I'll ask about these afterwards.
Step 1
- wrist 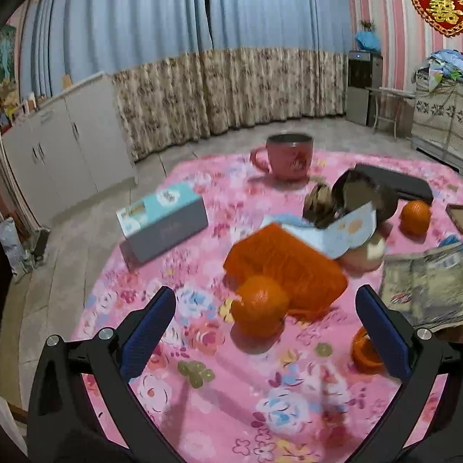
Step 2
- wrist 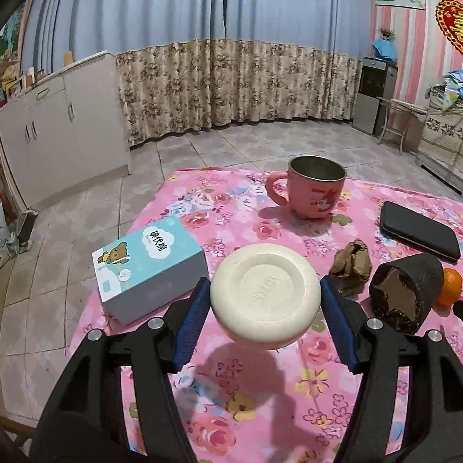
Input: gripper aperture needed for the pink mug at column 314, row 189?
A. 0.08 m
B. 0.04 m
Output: A
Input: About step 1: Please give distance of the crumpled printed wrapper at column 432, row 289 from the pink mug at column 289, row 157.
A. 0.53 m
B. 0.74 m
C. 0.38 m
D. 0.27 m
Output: D
